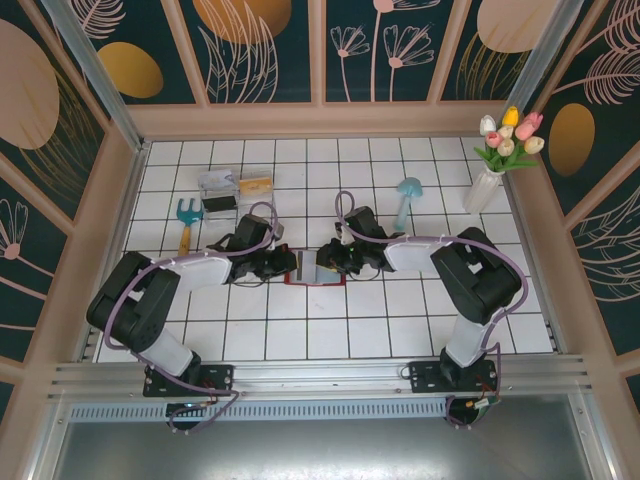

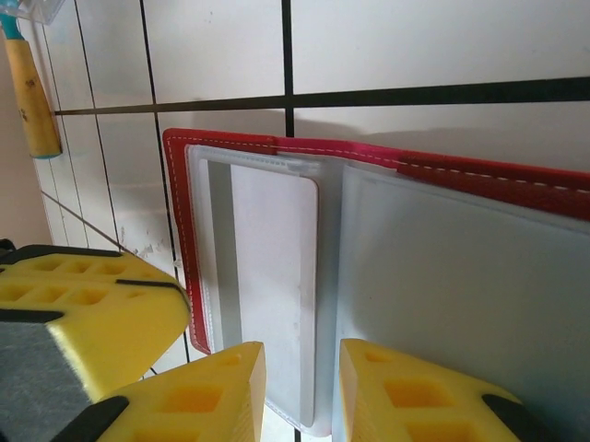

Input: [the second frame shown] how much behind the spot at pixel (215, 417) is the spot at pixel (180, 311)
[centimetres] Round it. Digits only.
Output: 7
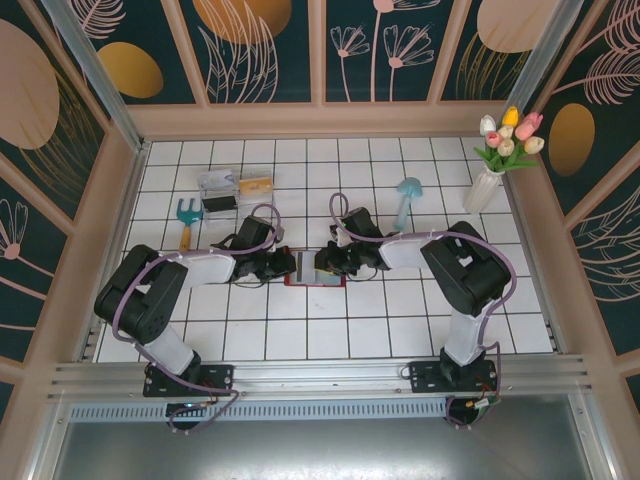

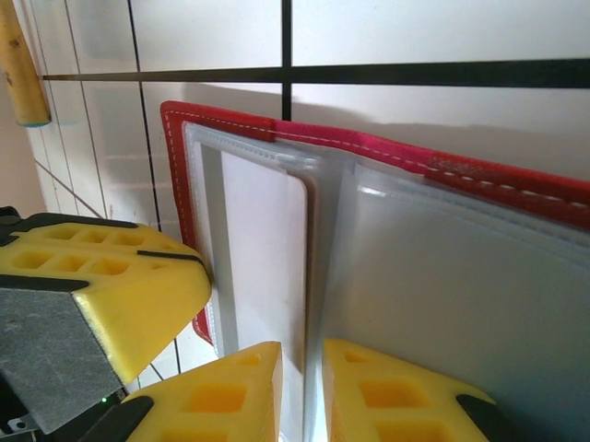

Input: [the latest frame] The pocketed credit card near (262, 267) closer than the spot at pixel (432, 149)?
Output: No
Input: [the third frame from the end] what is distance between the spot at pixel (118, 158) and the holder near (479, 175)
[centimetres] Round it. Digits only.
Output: 23
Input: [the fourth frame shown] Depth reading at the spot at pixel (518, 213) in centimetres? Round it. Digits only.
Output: 6
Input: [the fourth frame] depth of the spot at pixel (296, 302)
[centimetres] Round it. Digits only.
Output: 9
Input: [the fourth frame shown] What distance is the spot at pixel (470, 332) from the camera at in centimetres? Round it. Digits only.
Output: 7
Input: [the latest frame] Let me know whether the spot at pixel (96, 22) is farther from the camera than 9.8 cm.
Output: Yes
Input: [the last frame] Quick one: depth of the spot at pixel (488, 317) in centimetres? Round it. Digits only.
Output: 6
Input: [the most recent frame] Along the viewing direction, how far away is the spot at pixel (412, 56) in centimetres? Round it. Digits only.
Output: 7
